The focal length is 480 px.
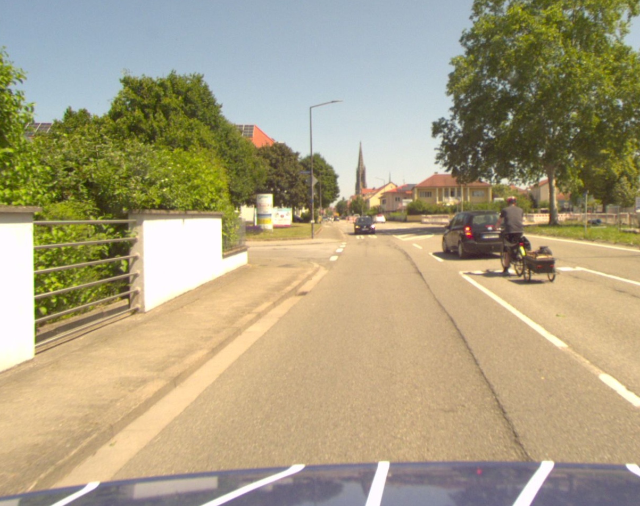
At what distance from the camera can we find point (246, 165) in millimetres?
43510

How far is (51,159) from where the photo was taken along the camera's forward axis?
8.28m

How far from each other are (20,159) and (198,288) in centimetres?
443

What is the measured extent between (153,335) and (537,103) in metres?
30.8

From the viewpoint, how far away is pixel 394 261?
54.6 feet

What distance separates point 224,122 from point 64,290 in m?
34.3

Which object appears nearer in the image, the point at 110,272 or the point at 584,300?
the point at 110,272

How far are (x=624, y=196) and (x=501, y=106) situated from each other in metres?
31.3

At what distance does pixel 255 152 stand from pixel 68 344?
42.2 metres

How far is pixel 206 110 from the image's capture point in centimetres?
3738

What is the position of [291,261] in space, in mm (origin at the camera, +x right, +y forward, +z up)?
(-903, 18512, -269)

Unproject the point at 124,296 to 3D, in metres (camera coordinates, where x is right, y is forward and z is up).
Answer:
(-3.12, 8.56, -0.69)

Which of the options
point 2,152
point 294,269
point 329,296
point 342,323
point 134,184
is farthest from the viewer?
point 294,269

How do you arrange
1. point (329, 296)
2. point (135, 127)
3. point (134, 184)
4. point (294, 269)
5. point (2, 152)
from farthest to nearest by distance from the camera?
point (135, 127)
point (294, 269)
point (329, 296)
point (134, 184)
point (2, 152)

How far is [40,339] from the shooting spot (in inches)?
244

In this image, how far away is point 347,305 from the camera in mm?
9151

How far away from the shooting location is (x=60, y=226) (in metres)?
7.09

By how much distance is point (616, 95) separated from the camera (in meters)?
31.0

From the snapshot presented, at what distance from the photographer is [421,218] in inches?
2932

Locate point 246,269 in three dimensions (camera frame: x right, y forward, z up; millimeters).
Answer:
(-2079, 15113, -445)

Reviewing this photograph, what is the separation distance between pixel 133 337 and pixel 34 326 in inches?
56.3

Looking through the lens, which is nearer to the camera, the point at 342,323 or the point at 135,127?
the point at 342,323

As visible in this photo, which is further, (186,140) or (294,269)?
(186,140)
